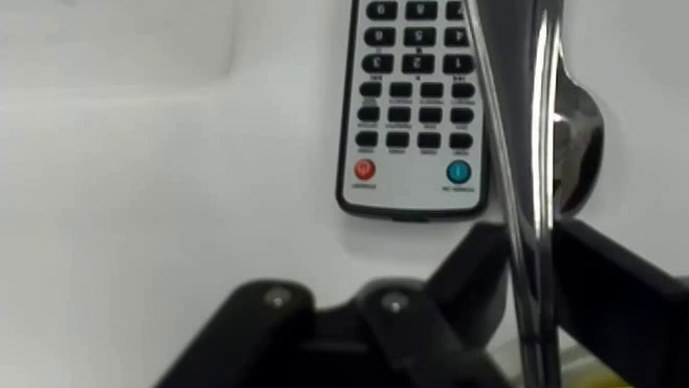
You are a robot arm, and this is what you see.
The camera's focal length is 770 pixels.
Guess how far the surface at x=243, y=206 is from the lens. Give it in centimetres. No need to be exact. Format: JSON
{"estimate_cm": 28}
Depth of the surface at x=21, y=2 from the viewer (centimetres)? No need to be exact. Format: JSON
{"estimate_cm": 19}
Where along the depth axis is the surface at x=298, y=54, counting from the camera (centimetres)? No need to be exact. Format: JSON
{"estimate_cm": 29}
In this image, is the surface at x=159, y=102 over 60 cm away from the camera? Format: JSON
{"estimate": false}
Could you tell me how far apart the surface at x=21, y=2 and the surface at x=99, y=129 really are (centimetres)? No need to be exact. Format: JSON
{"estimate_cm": 11}
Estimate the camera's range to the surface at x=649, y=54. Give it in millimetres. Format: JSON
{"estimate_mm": 263}
